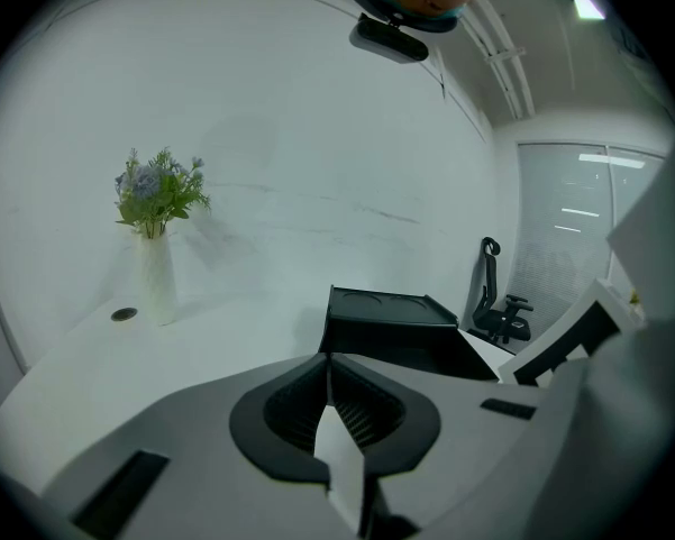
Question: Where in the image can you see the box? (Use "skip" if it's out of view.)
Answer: (390, 325)

